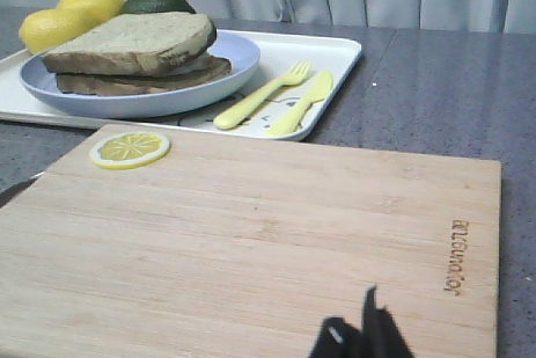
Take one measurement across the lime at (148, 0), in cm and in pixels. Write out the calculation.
True size ≈ 6.7 cm
Edge pixels: (126, 0), (186, 0)
Size in the image = 186 − 126 = 60 px
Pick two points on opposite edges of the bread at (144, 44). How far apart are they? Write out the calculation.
True size ≈ 15.3 cm
Edge pixels: (51, 49), (212, 41)
Size in the image = √((212 − 51)² + (49 − 41)²) = 161 px
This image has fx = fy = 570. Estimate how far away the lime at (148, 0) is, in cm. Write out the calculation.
Distance from the camera = focal length × true size / size in the image = 570 × 6.7 / 60 = 63.6 cm
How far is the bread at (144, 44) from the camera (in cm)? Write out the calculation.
Distance from the camera = focal length × true size / size in the image = 570 × 15.3 / 161 = 54.2 cm
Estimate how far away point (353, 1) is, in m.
0.758
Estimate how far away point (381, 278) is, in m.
0.320
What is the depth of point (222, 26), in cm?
78.7
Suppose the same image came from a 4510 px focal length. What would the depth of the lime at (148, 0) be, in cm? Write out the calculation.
Distance from the camera = focal length × true size / size in the image = 4510 × 6.7 / 60 = 503.6 cm
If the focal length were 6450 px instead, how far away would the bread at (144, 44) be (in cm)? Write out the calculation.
Distance from the camera = focal length × true size / size in the image = 6450 × 15.3 / 161 = 613.0 cm
